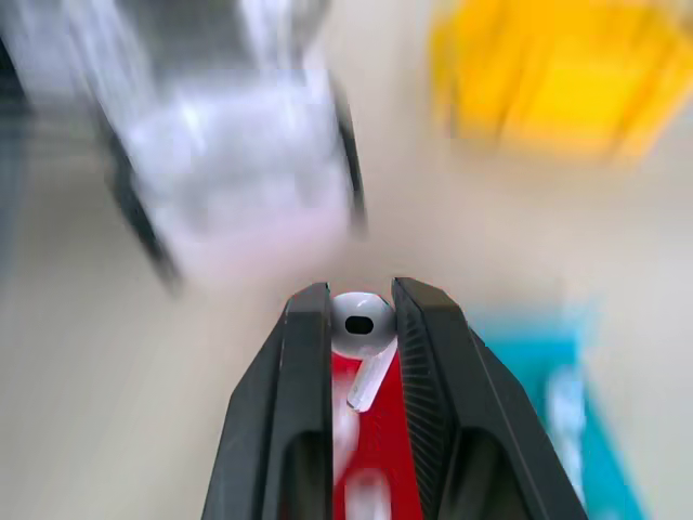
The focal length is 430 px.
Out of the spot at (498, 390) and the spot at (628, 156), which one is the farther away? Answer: the spot at (628, 156)
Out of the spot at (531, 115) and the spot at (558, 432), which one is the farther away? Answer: the spot at (531, 115)
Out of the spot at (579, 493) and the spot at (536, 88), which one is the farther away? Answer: the spot at (536, 88)
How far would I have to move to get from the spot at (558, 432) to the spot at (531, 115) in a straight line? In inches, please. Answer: 8.9 inches
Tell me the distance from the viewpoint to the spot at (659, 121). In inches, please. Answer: 12.4 inches
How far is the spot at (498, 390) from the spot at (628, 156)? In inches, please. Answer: 14.0 inches
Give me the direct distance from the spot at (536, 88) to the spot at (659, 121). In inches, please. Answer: 4.0 inches
